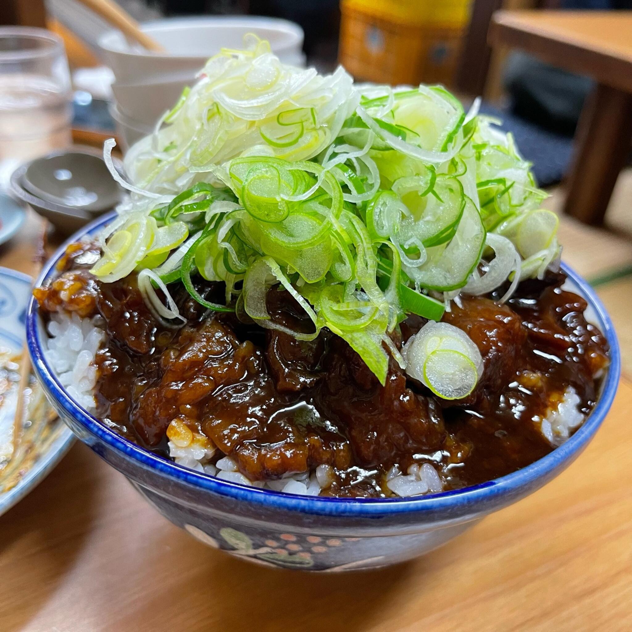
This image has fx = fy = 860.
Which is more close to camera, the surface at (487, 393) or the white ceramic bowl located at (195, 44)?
surface at (487, 393)

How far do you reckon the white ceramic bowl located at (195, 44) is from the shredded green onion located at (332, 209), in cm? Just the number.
32.2

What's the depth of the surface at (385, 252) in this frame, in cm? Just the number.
23.7

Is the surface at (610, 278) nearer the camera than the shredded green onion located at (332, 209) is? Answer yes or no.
no

